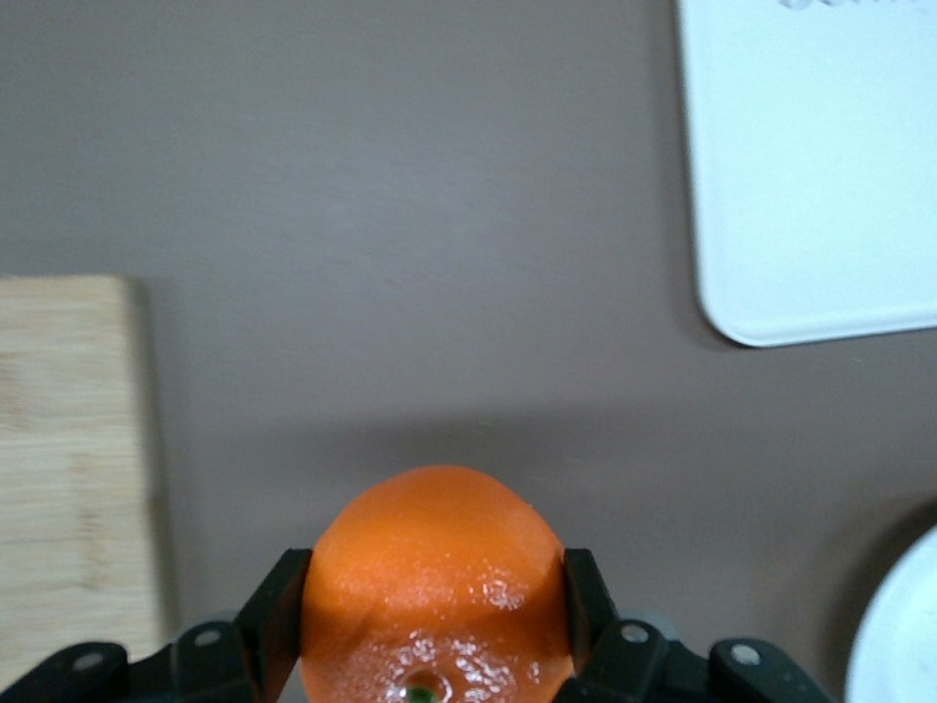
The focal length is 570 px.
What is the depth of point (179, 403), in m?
0.288
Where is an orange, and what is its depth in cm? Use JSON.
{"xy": [434, 596], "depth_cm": 12.7}
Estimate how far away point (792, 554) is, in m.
0.329
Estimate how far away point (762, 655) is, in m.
0.101
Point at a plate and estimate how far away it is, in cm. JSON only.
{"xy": [893, 659], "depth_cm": 32.8}
